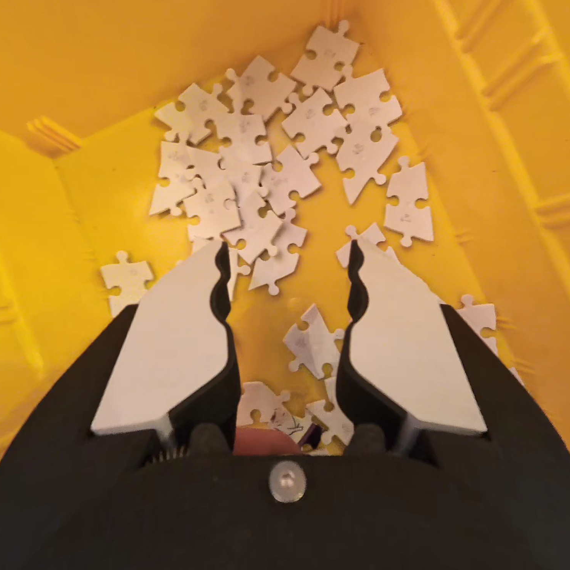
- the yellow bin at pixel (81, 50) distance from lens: 122 millimeters
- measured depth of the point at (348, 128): 158 millimeters
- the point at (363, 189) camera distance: 159 millimeters
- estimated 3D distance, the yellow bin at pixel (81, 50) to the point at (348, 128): 123 millimeters
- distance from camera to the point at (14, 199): 139 millimeters
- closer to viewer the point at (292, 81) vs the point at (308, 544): the point at (308, 544)
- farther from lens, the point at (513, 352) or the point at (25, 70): the point at (513, 352)
